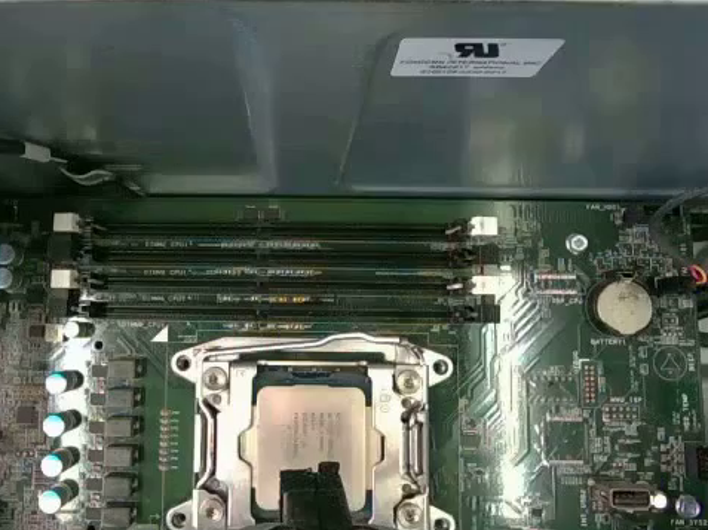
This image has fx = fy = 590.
Q: What is the direct line distance between the green circuit board at column 520, row 379 and the cpu cover at column 215, row 422?
A: It comes to 4.4in.
Q: Guess how far the cpu cover is from the lens.
A: It's about 8.3in away.
Q: Planning a pinch grasp on the round silver coin battery: how wide is it?
A: Close to 0.9in.
